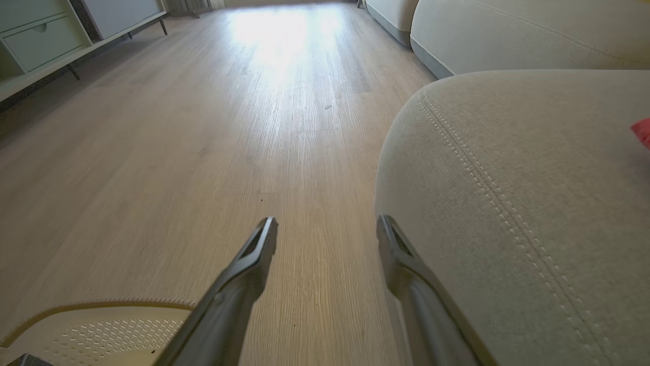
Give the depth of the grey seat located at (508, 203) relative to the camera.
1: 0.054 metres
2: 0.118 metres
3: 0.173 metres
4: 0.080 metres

3

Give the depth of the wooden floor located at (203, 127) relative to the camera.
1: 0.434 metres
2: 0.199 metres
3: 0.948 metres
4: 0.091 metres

3

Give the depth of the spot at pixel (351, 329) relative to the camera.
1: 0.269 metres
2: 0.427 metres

2

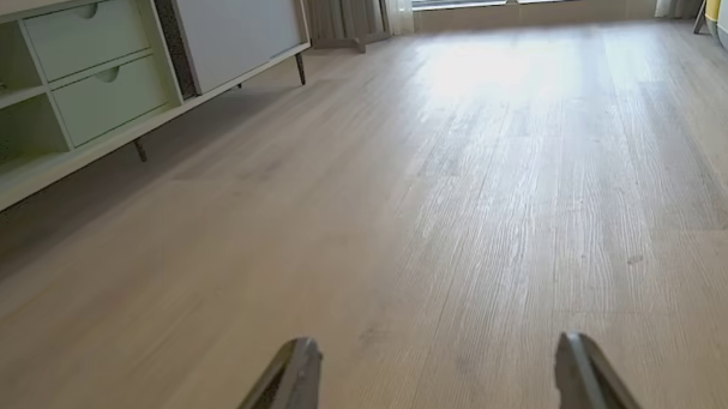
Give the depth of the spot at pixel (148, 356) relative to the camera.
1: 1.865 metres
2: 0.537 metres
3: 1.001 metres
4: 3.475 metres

3

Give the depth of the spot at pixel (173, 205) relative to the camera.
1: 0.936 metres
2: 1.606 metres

2

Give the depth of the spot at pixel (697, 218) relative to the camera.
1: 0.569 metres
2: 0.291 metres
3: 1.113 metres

3

